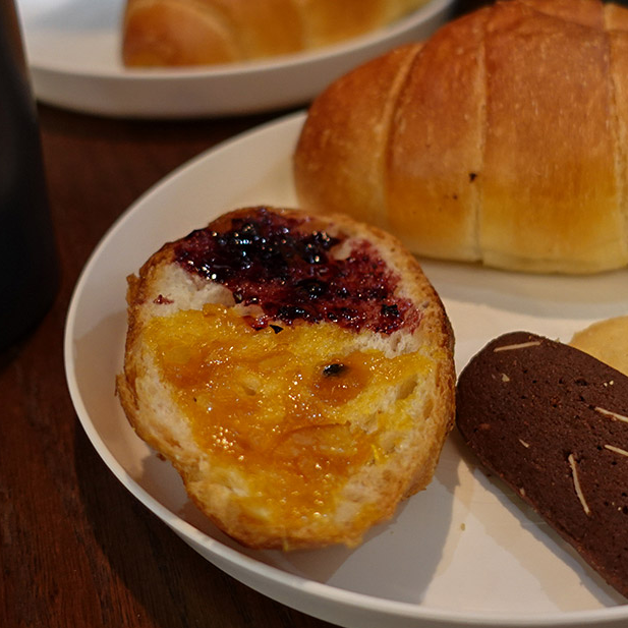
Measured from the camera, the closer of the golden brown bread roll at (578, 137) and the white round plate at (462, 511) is the white round plate.
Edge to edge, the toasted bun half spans 7 cm.
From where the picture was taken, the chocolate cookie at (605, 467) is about 25 cm away.
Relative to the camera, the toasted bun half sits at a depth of 26 cm.
